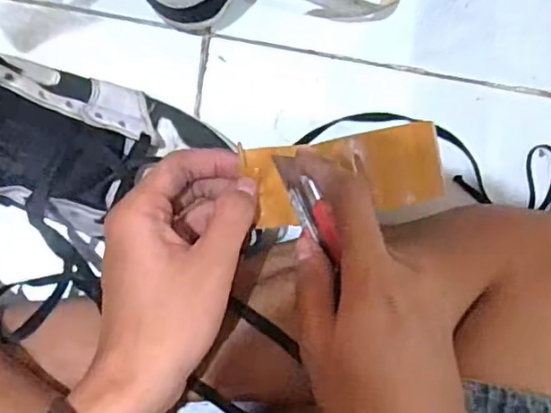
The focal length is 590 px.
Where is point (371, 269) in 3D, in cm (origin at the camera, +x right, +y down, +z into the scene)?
(4.3, 2.8, 26.0)

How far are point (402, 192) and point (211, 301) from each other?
6.03 inches

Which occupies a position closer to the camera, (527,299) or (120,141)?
(527,299)

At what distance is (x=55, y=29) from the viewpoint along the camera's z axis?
1.391 ft

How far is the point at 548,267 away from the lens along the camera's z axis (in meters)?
0.356

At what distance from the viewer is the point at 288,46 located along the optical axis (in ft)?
1.475

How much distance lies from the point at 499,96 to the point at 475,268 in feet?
0.564

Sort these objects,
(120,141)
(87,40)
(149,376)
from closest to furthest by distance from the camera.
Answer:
(149,376) → (120,141) → (87,40)

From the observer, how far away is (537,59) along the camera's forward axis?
483 millimetres

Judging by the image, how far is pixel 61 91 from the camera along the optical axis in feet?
1.194

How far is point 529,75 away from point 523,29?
3.8 centimetres

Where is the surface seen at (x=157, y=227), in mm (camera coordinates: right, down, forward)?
(-57, 10, 290)

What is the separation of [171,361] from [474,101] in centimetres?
32.5

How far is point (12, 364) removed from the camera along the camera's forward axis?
1.133 ft

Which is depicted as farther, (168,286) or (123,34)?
(123,34)

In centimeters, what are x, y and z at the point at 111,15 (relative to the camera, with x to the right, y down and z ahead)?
(-11.5, -13.4, 42.7)

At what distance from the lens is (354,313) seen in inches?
10.08

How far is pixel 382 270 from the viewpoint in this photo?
0.852 ft

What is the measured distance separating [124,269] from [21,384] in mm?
116

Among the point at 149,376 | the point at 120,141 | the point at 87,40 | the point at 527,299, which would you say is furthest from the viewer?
the point at 87,40

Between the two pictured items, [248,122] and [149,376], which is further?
[248,122]

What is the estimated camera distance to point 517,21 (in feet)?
1.569

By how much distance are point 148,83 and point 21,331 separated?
7.34 inches
